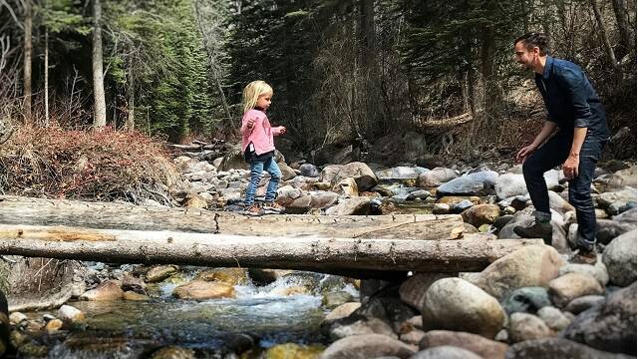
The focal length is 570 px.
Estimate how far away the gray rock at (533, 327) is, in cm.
325.6
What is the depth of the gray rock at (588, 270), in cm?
359.6
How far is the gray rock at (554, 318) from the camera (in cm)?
327.1
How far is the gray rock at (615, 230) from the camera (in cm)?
410.2
